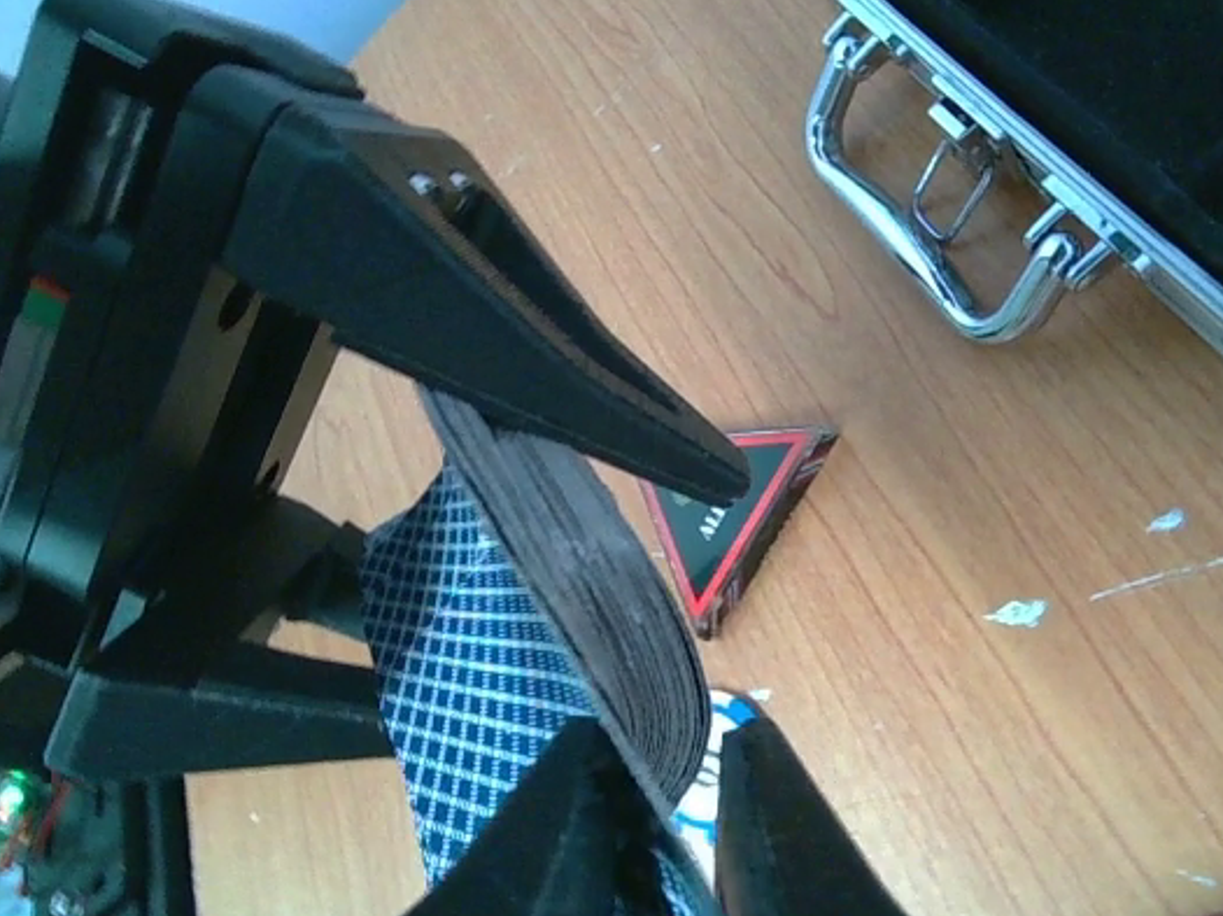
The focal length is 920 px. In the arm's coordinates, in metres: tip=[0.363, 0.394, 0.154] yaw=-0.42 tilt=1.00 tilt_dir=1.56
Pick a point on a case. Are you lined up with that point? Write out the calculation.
Case: at (1182, 57)
Going straight down, the gripper lands at: (694, 755)
Offset right in the picture: about 0.070 m
Offset up in the picture: about 0.168 m
Picture right, in the arm's axes = (cos(yaw), sin(yaw)) = (cos(-0.42), sin(-0.42)) = (0.913, -0.408)
Picture up, in the arm's axes = (-sin(yaw), cos(yaw)) = (0.408, 0.913)
Move = offset right * picture right + offset up * picture up = 0.070 * (0.913, -0.408) + 0.168 * (0.408, 0.913) = (0.132, 0.125) m
Target = tip + move = (0.363, 0.394) + (0.132, 0.125) = (0.495, 0.519) m
Length of the move = sqrt(0.132^2 + 0.125^2) = 0.182 m
Lined up (within 0.02 m)? 0.182 >= 0.02, so no
